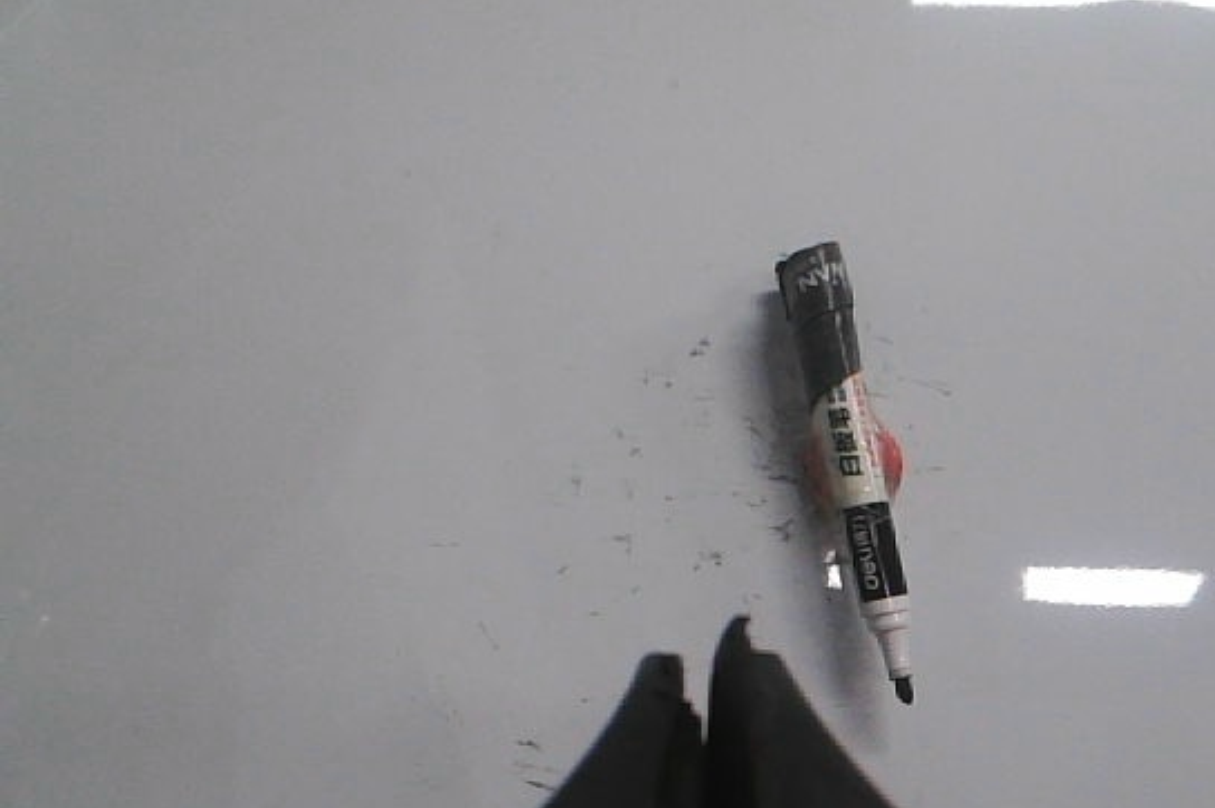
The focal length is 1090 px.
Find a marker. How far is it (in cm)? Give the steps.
Pixel: (816, 286)
Edges: (806, 249), (910, 702)
Size in the image = √((910 − 806)² + (702 − 249)²) = 465 px
Physical size ≈ 13.7 cm
Depth = focal length × physical size / size in the image = 1090 × 13.7 / 465 = 32.1 cm
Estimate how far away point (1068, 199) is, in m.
0.357
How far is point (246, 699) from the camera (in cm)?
34.0
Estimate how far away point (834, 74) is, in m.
0.364
